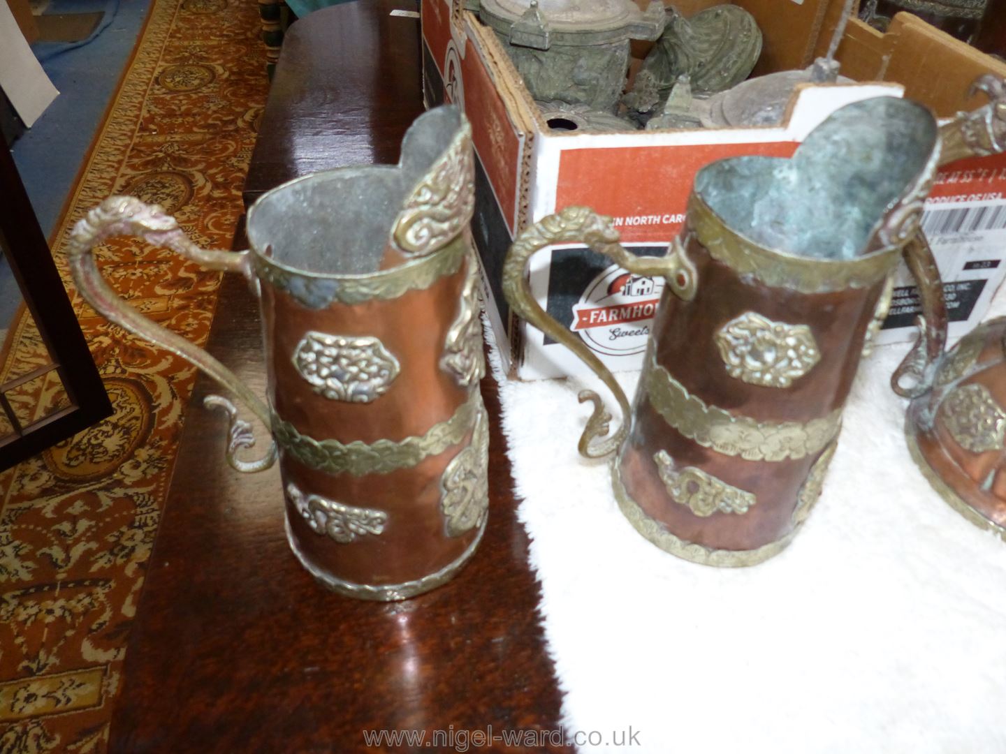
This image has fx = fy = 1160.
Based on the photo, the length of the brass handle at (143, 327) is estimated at 0.193 m.
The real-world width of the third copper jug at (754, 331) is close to 0.236 m.
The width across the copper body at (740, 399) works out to 0.135 m.
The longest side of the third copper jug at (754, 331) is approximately 0.338 m.
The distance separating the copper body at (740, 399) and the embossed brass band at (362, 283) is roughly 0.268 m.
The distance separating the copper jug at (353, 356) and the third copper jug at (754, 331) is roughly 0.255 m.
